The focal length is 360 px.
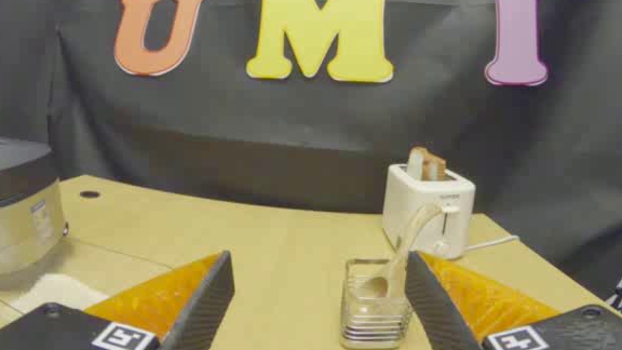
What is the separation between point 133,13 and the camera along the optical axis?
2.787 feet

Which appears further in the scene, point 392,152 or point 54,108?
point 54,108

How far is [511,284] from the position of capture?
0.48m

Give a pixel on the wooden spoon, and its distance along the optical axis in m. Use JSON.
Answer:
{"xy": [396, 266], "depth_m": 0.370}

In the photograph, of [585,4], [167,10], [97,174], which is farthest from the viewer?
[97,174]

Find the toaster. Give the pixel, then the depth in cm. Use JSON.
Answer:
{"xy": [403, 200], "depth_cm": 60.3}

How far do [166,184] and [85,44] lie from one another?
22.17 inches

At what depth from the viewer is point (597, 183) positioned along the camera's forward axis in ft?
2.13

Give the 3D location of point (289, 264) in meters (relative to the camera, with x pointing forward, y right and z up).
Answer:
(0.578, -0.035, -0.170)

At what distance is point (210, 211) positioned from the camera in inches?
31.97

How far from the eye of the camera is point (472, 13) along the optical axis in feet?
2.12

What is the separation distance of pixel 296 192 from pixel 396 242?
0.31 m

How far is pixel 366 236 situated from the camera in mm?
715

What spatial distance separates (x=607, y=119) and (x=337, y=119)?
66.5 centimetres

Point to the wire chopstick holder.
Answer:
(374,320)

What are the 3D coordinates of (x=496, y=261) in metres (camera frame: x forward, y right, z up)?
(0.567, 0.332, -0.189)

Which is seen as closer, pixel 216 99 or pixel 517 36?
pixel 517 36

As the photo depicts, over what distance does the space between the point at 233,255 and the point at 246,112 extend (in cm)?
39.9

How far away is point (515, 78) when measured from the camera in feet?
2.14

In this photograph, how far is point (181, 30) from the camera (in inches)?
32.75
